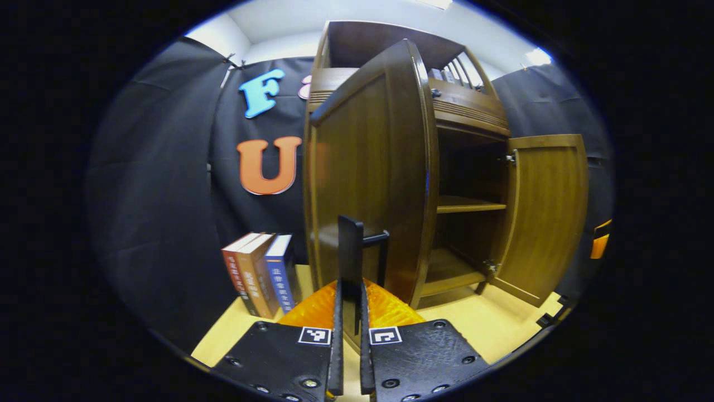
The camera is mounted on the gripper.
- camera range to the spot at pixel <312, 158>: 31.9 centimeters
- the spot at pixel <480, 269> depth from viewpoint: 45.9 centimeters
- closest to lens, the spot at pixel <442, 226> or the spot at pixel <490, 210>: the spot at pixel <490, 210>
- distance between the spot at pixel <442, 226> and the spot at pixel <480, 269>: 29.1 centimeters
